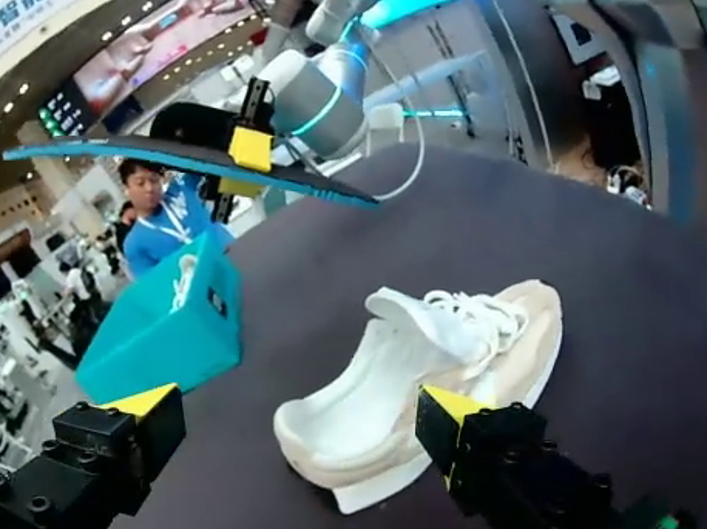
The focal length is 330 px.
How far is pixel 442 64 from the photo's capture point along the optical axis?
231.2cm

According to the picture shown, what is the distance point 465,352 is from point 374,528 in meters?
0.174

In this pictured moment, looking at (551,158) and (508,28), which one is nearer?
(508,28)

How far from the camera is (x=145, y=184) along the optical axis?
44.96 inches

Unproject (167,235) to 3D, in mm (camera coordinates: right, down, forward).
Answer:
(-802, -131, 1251)

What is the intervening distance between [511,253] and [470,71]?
9.172ft

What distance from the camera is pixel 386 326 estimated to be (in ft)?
0.860

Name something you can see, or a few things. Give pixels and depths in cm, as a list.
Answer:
- sneaker (428, 367): 21.2 cm

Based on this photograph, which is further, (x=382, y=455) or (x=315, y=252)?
(x=315, y=252)

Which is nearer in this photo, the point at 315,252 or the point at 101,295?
the point at 315,252

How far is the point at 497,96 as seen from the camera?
2.269m

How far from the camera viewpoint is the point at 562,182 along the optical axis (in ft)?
1.559

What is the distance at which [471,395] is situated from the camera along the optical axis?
0.228 m

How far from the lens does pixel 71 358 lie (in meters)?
1.108

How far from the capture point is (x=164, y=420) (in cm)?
7.5

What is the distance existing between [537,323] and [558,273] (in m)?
0.136

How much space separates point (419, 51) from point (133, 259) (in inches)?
155.88

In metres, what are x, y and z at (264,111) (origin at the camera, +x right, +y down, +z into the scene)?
(-0.072, -0.132, 0.252)
